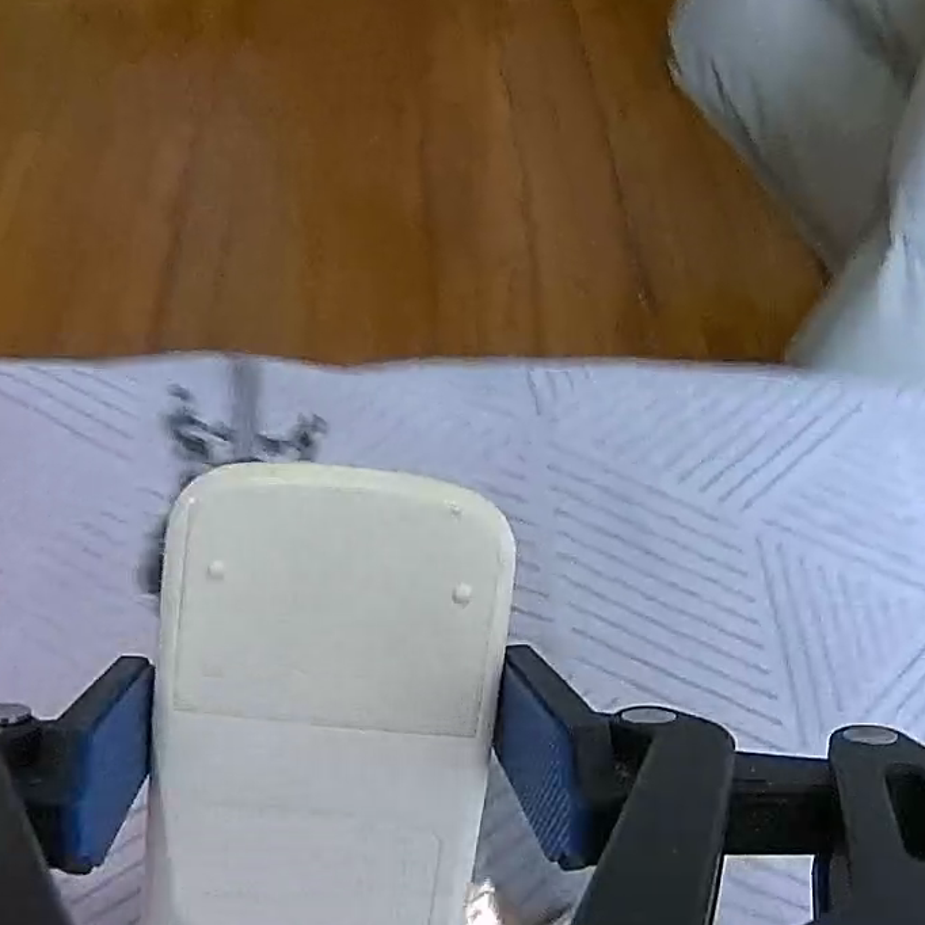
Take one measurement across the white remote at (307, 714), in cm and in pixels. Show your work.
Physical span ≈ 4.3 cm
Endpoints: (154, 702), (492, 729)
Span in pixels = √((492 − 154)² + (729 − 702)²) = 339 px
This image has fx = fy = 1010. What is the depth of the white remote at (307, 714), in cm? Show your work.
Depth = focal length × physical span ÷ span in pixels = 1010 × 4.3 ÷ 339 = 12.8 cm
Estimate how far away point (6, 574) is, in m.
0.248
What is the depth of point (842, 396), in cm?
25.3
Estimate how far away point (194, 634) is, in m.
0.124
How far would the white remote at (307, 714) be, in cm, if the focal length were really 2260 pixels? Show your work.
Depth = focal length × physical span ÷ span in pixels = 2260 × 4.3 ÷ 339 = 28.7 cm
